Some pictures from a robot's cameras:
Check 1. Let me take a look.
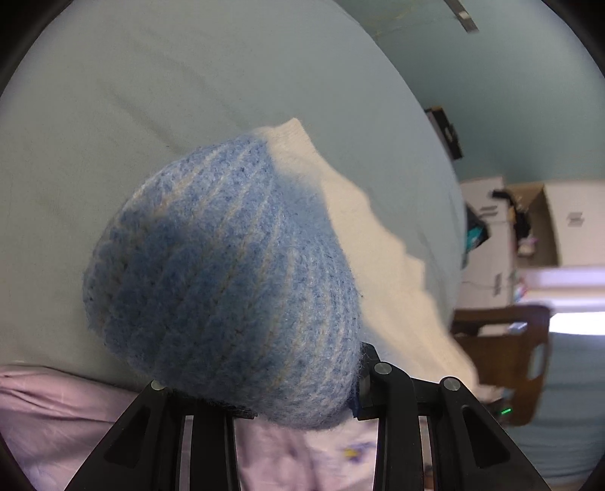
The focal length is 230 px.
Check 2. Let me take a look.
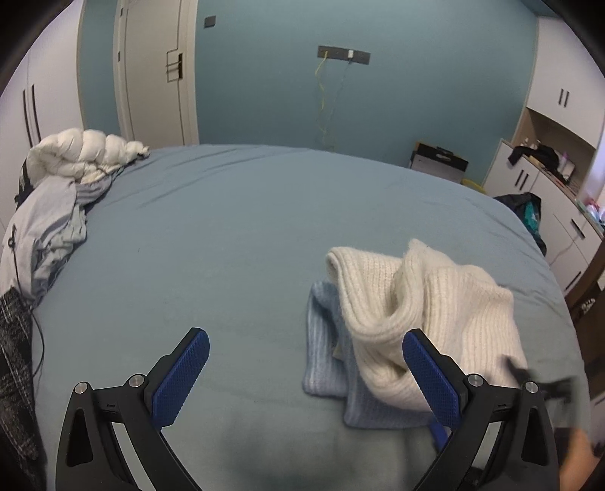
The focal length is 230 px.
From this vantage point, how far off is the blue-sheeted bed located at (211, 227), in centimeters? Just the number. 43.5
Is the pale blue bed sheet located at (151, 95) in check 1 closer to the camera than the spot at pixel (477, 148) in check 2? yes
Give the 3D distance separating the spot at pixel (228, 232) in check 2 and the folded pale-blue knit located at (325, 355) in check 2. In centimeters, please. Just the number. 29.1
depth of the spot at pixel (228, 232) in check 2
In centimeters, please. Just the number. 43.1
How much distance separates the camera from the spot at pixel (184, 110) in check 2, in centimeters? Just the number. 129.9
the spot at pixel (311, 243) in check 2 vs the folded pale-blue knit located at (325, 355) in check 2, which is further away spot at pixel (311, 243) in check 2
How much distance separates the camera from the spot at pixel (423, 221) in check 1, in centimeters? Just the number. 53.9
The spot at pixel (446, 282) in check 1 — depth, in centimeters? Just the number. 68.6
